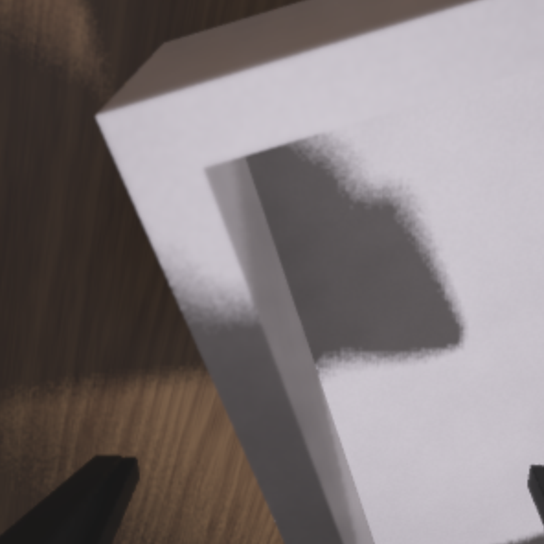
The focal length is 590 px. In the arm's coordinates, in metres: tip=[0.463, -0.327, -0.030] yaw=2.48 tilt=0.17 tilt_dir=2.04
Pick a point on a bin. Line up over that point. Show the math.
Bin: pixel (517, 285)
Spot straight below the gripper: (311, 364)
Offset right in the image: about 0.041 m
Offset up in the image: about 0.017 m
Image right, in the arm's axes = (cos(yaw), sin(yaw)) = (cos(2.48), sin(2.48)) = (-0.789, 0.614)
Image up, in the arm's axes = (-sin(yaw), cos(yaw)) = (-0.614, -0.789)
Move = offset right * image right + offset up * image up = 0.041 * (-0.789, 0.614) + 0.017 * (-0.614, -0.789) = (-0.043, 0.012) m
Target = tip + move = (0.463, -0.327) + (-0.043, 0.012) = (0.420, -0.315) m
Distance to move = sqrt((-0.043)^2 + 0.012^2) = 0.045 m
Already lined up (within 0.02 m)? 0.045 >= 0.02, so no
